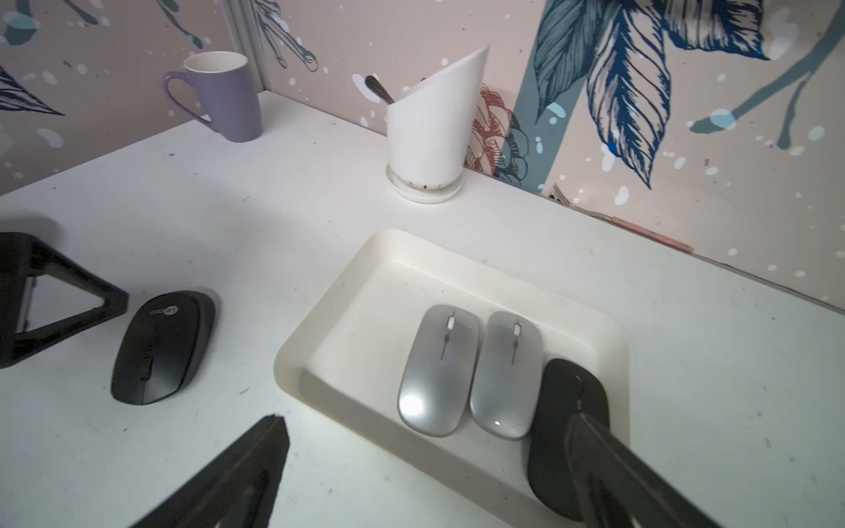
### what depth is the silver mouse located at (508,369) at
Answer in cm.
26.2 cm

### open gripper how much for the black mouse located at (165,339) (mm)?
66 mm

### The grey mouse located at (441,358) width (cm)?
5.8 cm

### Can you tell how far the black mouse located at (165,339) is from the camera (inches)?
9.6 in

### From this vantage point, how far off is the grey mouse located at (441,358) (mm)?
270 mm

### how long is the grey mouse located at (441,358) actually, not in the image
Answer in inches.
4.5 in

